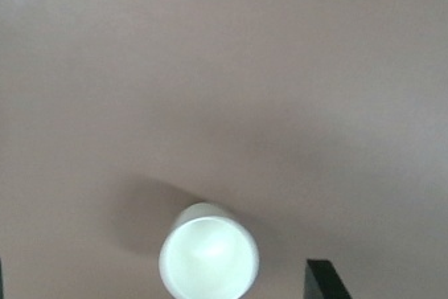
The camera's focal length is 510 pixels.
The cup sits 17 in from the camera.
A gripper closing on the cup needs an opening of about 3 in.
